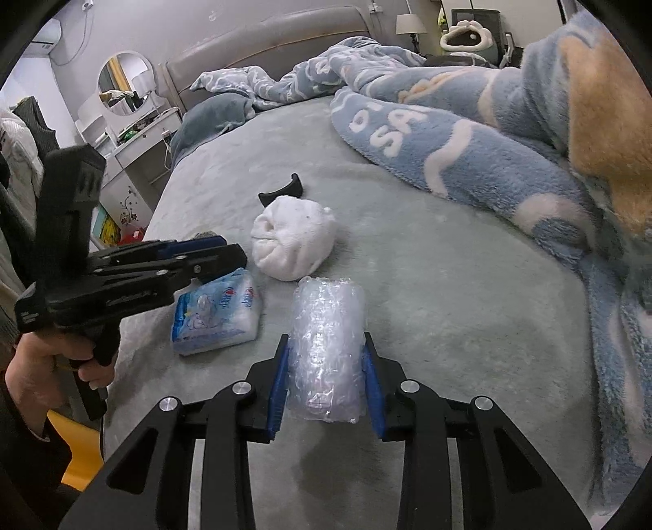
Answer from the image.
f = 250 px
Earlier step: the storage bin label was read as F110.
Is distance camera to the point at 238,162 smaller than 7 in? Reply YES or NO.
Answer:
NO
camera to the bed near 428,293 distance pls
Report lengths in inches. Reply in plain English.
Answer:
The bed near 428,293 sits 5.7 in from the camera.
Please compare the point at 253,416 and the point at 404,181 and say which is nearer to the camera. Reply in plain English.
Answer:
Of the point at 253,416 and the point at 404,181, nearest the camera position is the point at 253,416.
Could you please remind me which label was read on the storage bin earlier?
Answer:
F110
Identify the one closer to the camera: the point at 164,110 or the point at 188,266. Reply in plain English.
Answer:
Comparing the point at 164,110 and the point at 188,266, the smaller distance from the camera belongs to the point at 188,266.
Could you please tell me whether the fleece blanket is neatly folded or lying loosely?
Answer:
It is lying loosely in a rumpled heap.
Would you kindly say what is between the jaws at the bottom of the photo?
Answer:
An item wrapped in clear bubble wrap is between the jaws.
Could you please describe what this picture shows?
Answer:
A bed with a grey sheet and a blue patterned fleece blanket holds a blue and white packet, a bundled white cloth, a small black object and a bubble-wrapped item, while a hand holds a black gripper on the left and another gripper's jaws appear at the bottom.
